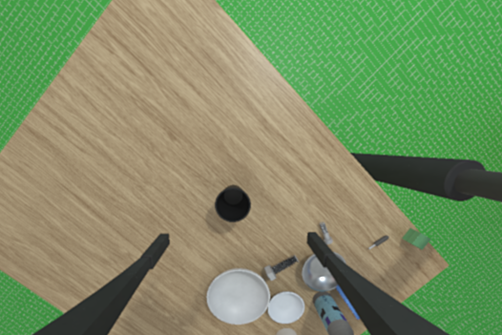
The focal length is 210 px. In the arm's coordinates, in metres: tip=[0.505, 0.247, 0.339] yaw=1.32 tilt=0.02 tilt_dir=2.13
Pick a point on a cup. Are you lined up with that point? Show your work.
Cup: at (233, 204)
Where the gripper would land: (236, 174)
Gap right in the picture ~ -0.007 m
Gap up in the picture ~ -0.065 m
Picture right, in the arm's axes = (cos(yaw), sin(yaw)) = (cos(1.32), sin(1.32)) = (0.248, 0.969)
Picture up, in the arm's axes = (-sin(yaw), cos(yaw)) = (-0.969, 0.248)
Move = gap right * picture right + gap up * picture up = -0.007 * (0.248, 0.969) + (-0.065) * (-0.969, 0.248) = (0.061, -0.023) m
Target = tip + move = (0.505, 0.247) + (0.061, -0.023) = (0.566, 0.224) m
Distance to move = sqrt(0.061**2 + (-0.023)**2) = 0.065 m
Lined up (within 0.02 m)? 0.065 >= 0.02, so no
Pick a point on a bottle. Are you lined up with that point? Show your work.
Bottle: at (337, 325)
Where the gripper would land: (236, 174)
Gap right in the picture ~ 0.200 m
Gap up in the picture ~ -0.292 m
Picture right, in the arm's axes = (cos(yaw), sin(yaw)) = (cos(1.32), sin(1.32)) = (0.248, 0.969)
Picture up, in the arm's axes = (-sin(yaw), cos(yaw)) = (-0.969, 0.248)
Move = gap right * picture right + gap up * picture up = 0.200 * (0.248, 0.969) + (-0.292) * (-0.969, 0.248) = (0.333, 0.121) m
Target = tip + move = (0.505, 0.247) + (0.333, 0.121) = (0.838, 0.368) m
Distance to move = sqrt(0.333**2 + 0.121**2) = 0.354 m
Lined up (within 0.02 m)? 0.354 >= 0.02, so no
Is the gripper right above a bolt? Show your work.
Bolt: at (280, 266)
Where the gripper would land: (236, 174)
Gap right in the picture ~ 0.097 m
Gap up in the picture ~ -0.206 m
Picture right, in the arm's axes = (cos(yaw), sin(yaw)) = (cos(1.32), sin(1.32)) = (0.248, 0.969)
Picture up, in the arm's axes = (-sin(yaw), cos(yaw)) = (-0.969, 0.248)
Move = gap right * picture right + gap up * picture up = 0.097 * (0.248, 0.969) + (-0.206) * (-0.969, 0.248) = (0.224, 0.043) m
Target = tip + move = (0.505, 0.247) + (0.224, 0.043) = (0.729, 0.290) m
Distance to move = sqrt(0.224**2 + 0.043**2) = 0.228 m
Lined up (within 0.02 m)? 0.228 >= 0.02, so no
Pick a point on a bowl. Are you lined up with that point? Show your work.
Bowl: at (238, 296)
Where the gripper would land: (236, 174)
Gap right in the picture ~ 0.003 m
Gap up in the picture ~ -0.297 m
Picture right, in the arm's axes = (cos(yaw), sin(yaw)) = (cos(1.32), sin(1.32)) = (0.248, 0.969)
Picture up, in the arm's axes = (-sin(yaw), cos(yaw)) = (-0.969, 0.248)
Move = gap right * picture right + gap up * picture up = 0.003 * (0.248, 0.969) + (-0.297) * (-0.969, 0.248) = (0.289, -0.071) m
Target = tip + move = (0.505, 0.247) + (0.289, -0.071) = (0.794, 0.176) m
Distance to move = sqrt(0.289**2 + (-0.071)**2) = 0.298 m
Lined up (within 0.02 m)? 0.298 >= 0.02, so no
